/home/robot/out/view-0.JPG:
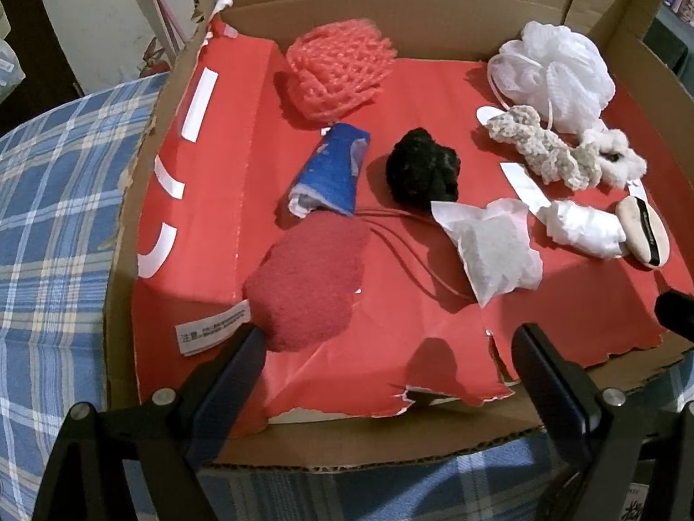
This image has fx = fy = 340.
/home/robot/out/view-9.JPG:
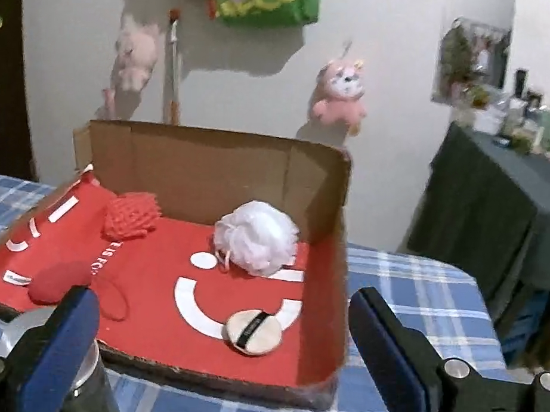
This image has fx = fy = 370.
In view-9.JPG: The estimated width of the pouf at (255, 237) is four inches.
